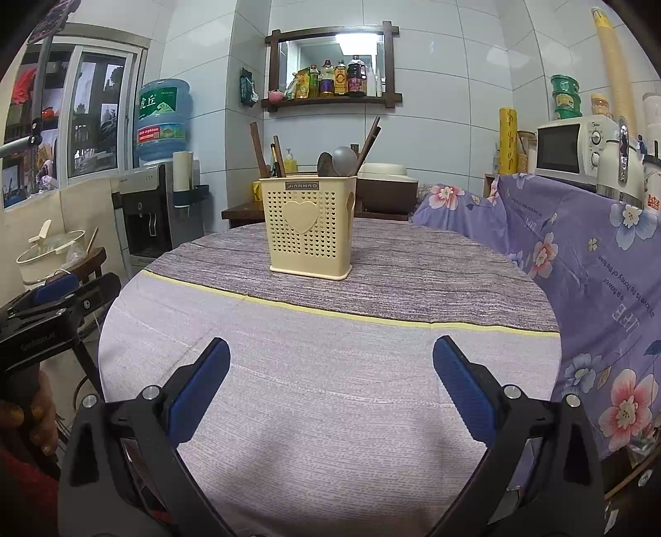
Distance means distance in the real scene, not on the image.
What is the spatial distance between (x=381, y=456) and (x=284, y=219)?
0.333 meters

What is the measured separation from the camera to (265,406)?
0.175m

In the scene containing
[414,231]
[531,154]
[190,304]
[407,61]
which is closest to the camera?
[190,304]

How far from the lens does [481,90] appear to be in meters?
0.984

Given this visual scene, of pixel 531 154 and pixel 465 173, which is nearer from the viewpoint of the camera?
pixel 531 154

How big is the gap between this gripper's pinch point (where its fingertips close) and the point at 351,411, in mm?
88

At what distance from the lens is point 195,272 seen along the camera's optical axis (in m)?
0.416

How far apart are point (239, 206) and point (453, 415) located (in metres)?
1.200

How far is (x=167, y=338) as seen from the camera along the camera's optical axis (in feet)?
0.796

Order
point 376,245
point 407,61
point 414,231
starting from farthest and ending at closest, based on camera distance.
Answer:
1. point 407,61
2. point 414,231
3. point 376,245

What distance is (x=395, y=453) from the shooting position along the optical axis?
5.26 inches

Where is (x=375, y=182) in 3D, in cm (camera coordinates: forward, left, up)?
(86.3, -15.8, 30.0)

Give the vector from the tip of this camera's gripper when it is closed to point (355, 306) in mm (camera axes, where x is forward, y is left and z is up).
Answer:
(190, -29, -14)

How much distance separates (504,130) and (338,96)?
0.857 meters

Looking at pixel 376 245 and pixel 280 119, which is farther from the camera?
pixel 280 119

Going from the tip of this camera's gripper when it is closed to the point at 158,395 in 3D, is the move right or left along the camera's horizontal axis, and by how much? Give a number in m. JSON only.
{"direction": "left", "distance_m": 0.056}

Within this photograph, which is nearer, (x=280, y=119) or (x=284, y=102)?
(x=284, y=102)

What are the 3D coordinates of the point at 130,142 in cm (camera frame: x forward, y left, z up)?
(87.6, 102.3, 63.3)

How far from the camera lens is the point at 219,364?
94mm

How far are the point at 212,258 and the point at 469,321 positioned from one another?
0.471 meters

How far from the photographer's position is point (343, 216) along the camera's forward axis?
1.159 ft

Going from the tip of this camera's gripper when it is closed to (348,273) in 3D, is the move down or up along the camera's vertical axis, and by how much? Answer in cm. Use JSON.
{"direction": "up", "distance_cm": 2.6}

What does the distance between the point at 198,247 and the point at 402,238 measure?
48.7cm

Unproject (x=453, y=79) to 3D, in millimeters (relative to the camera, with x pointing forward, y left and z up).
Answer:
(1001, -681, 1038)

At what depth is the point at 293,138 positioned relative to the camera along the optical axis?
4.280ft

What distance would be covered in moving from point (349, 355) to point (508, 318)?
215 millimetres

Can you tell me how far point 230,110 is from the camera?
0.965 metres
